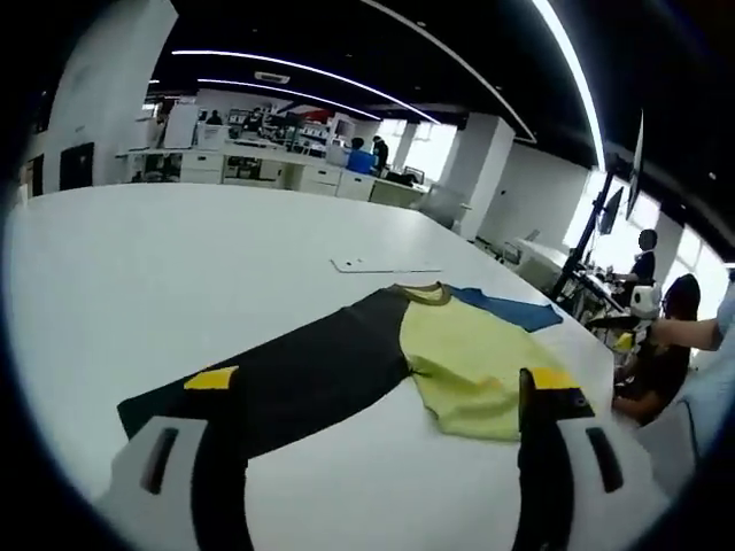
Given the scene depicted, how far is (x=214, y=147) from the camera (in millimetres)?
1502

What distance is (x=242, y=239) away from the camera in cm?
43.4

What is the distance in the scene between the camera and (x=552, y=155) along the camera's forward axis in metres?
3.669

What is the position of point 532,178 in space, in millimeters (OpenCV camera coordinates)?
(3220, -1912, 4096)

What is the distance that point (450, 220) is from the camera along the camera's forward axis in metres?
2.816

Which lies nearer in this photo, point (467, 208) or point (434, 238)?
point (434, 238)

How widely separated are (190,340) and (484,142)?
479.0 centimetres

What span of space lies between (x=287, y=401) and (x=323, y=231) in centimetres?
46.5

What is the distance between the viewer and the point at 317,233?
0.575m

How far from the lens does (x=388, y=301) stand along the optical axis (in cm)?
39.9

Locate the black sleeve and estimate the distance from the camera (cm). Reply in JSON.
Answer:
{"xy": [287, 379], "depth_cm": 21.6}

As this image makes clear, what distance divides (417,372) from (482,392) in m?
0.087

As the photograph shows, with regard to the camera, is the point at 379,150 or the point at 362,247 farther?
the point at 379,150

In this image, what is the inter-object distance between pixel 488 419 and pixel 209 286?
405 mm

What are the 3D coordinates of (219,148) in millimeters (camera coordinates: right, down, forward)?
(-1369, -1039, 1561)

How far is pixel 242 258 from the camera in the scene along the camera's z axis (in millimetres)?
375

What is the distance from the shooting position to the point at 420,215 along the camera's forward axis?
1225 mm

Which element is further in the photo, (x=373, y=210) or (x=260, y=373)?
(x=373, y=210)
